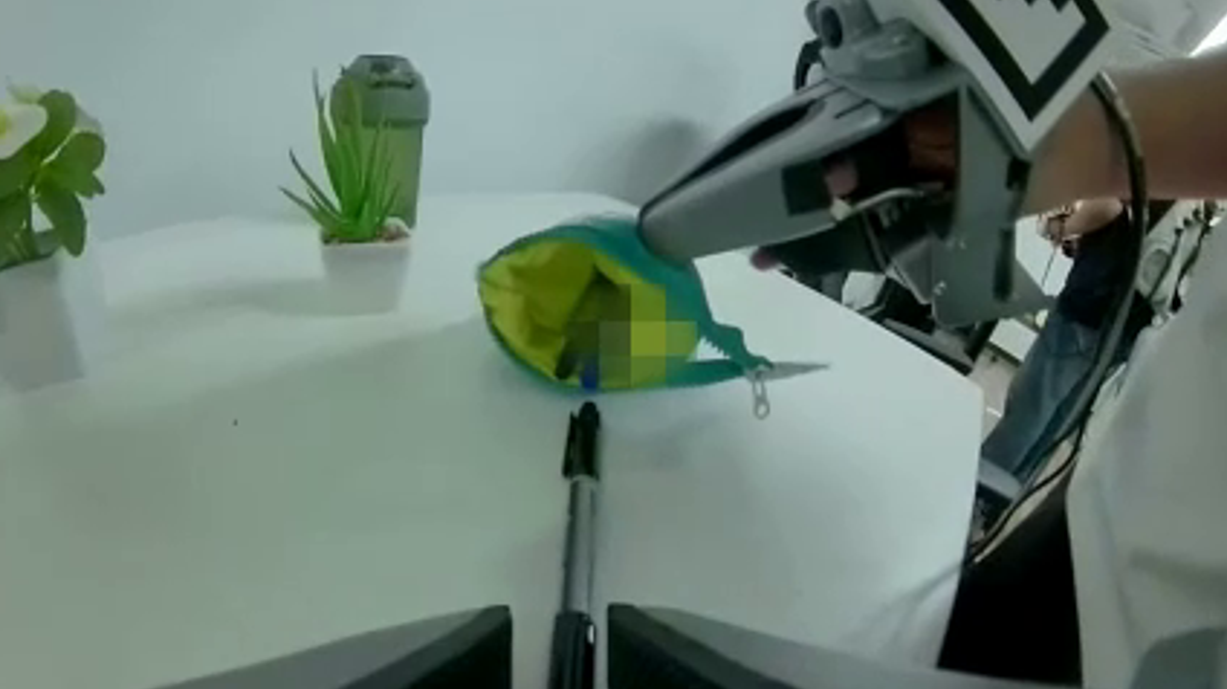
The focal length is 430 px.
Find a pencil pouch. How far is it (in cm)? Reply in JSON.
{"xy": [600, 311], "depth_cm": 20.2}
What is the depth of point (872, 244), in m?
0.154
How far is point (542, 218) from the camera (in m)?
0.497
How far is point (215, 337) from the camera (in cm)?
20.6
